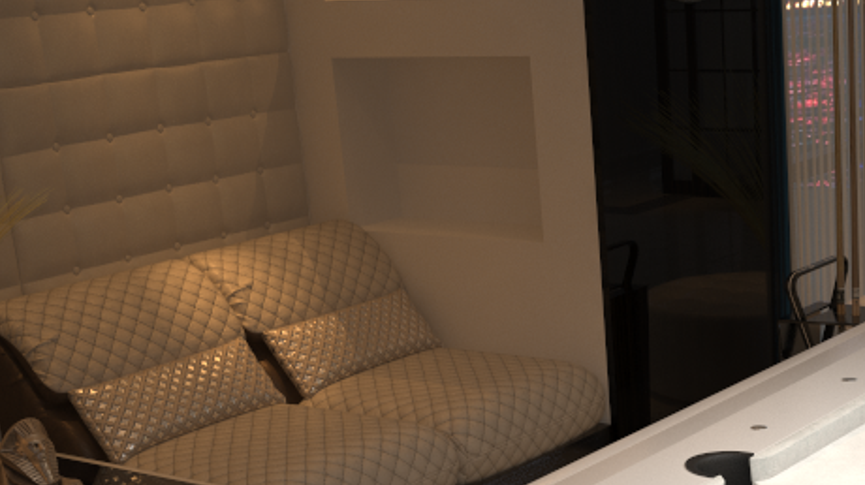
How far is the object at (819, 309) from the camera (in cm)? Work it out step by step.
Opposite edges: (843, 255), (782, 355)
Actual size ≈ 34.3 cm
Size in pixels = √((843 − 782)² + (355 − 255)²) = 117 px
Focal length ≈ 1670 px
Distance = focal length × actual size / size in pixels = 1670 × 34.3 / 117 = 489.6 cm
